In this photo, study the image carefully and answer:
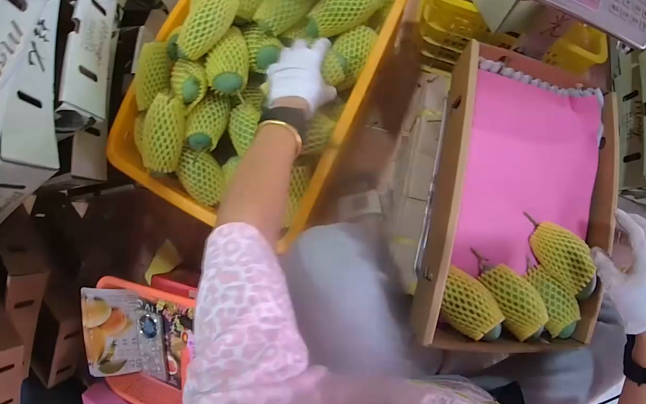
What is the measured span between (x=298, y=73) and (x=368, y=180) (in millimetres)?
396

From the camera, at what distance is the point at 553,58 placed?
50.7cm

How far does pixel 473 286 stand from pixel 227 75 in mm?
462

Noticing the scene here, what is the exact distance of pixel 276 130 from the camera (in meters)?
0.359

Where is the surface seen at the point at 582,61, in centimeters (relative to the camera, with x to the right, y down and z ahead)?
(53.8, -28.0, 47.6)

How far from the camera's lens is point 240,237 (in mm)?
268

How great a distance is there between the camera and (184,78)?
439 mm

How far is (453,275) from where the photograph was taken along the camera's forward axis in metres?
0.414

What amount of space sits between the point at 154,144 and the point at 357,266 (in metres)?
0.334

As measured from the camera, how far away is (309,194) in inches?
18.55

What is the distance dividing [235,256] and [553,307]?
43.4 cm

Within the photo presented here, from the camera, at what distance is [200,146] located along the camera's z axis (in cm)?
47.9

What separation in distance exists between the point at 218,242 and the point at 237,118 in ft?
1.011

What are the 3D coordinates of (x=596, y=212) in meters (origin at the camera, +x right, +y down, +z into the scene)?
(0.417, 0.031, 0.375)

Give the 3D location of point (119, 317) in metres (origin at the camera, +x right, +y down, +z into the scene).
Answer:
(-0.442, 0.259, 0.576)

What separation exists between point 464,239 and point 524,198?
0.121 metres

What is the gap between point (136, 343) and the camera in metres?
0.599

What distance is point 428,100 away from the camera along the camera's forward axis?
60.0 centimetres
